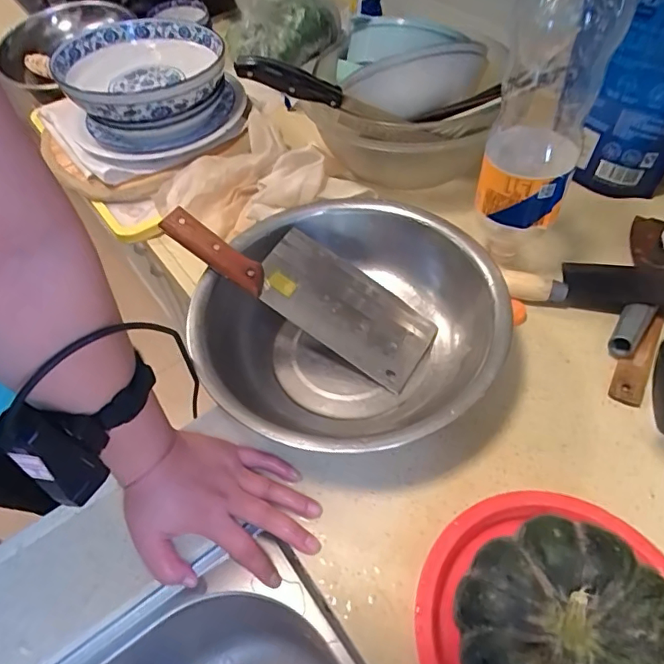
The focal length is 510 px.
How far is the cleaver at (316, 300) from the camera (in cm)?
51.9
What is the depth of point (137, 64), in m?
0.68
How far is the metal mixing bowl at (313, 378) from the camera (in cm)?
50.2
